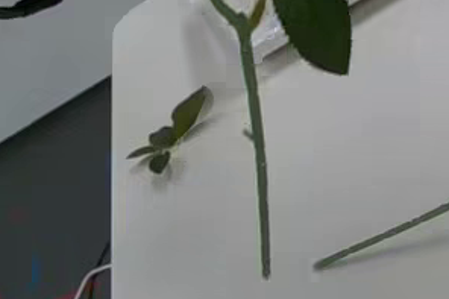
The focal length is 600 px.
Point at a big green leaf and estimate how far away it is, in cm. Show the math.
Pixel: (314, 17)
Edges: (289, 34), (346, 5)
Span in pixels = √((346 - 289)² + (34 - 5)²) = 64 px
Real span ≈ 2.8 cm
Distance = focal length · real span / span in pixels = 600 · 2.8 / 64 = 26.2 cm
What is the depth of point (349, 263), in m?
0.481
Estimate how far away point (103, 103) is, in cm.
262.4
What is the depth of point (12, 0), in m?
2.401
